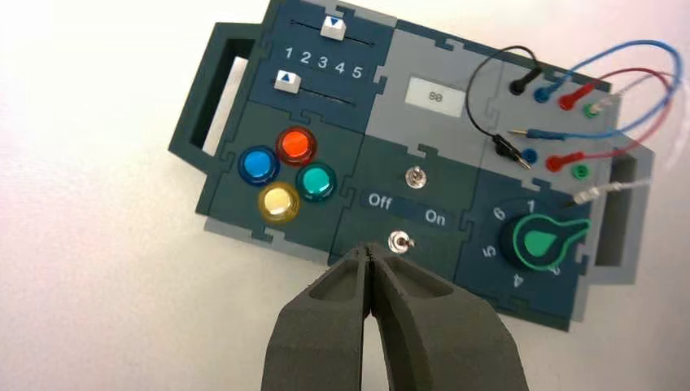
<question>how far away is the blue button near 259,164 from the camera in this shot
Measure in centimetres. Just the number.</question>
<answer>27.3</answer>
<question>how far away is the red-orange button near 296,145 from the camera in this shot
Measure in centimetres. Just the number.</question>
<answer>27.7</answer>
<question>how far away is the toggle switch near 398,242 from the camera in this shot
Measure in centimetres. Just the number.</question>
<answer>27.8</answer>
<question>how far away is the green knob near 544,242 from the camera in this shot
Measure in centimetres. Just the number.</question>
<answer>26.5</answer>
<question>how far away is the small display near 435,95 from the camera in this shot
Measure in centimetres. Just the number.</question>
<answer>29.9</answer>
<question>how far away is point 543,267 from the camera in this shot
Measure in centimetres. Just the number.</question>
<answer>26.2</answer>
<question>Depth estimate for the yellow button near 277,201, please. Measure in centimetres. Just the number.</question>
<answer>27.0</answer>
